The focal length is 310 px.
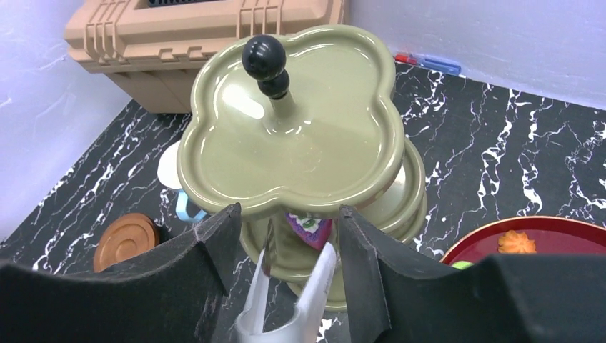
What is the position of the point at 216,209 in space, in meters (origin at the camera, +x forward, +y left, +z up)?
(0.225, 0.063, -0.025)

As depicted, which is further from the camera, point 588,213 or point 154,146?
point 154,146

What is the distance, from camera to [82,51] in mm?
486

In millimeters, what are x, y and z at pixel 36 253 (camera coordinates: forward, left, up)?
(567, 494, -146)

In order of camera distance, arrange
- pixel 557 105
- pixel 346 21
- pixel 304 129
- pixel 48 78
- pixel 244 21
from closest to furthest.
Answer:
pixel 304 129 < pixel 244 21 < pixel 346 21 < pixel 557 105 < pixel 48 78

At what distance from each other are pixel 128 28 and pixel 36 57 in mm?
279

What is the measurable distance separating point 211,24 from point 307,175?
294 millimetres

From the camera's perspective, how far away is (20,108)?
0.581 metres

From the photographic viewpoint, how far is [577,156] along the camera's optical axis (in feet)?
1.416

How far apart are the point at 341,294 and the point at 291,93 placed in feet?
0.908

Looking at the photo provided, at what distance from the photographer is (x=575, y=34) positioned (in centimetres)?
41.4

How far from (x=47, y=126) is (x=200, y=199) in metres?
0.612

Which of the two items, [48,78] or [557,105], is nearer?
[557,105]

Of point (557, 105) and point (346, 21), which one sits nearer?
point (346, 21)

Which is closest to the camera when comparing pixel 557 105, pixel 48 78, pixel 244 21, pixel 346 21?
pixel 244 21

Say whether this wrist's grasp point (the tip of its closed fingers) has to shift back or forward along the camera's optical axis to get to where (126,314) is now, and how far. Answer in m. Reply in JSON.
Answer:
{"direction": "back", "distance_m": 0.097}

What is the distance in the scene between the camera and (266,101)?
10.81 inches

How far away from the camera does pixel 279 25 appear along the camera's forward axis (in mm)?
377

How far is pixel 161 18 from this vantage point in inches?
16.84

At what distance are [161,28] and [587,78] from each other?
0.612 metres

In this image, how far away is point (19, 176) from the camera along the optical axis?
24.41 inches

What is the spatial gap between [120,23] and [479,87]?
1.876 feet

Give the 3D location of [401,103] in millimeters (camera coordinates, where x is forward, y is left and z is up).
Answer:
(536, -169, 123)

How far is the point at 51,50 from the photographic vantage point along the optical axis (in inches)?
23.17

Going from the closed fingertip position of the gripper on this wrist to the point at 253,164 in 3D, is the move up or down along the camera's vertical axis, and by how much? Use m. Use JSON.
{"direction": "up", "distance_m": 0.026}

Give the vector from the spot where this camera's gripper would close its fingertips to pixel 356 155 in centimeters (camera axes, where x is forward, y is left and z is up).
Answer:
(8.3, -4.7, 3.2)

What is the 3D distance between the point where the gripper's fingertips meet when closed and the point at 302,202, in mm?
66
